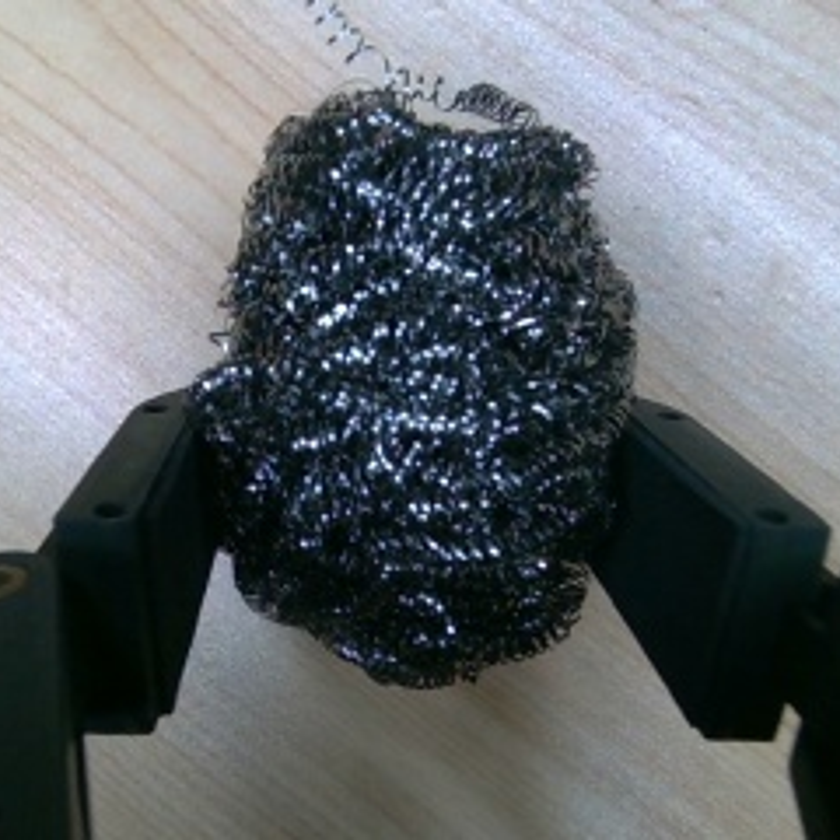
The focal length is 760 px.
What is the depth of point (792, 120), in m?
0.114
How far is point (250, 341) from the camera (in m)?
0.080
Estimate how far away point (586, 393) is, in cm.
7.8
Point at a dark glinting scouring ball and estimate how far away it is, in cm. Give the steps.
Pixel: (414, 397)
Opposite edges: (355, 660), (472, 131)
Size in pixels = sqrt((472 - 355)^2 + (660 - 131)^2) = 542 px
Physical size: about 5.7 cm
Distance from the camera = focal length * physical size / size in pixels = 760 * 5.7 / 542 = 8.0 cm
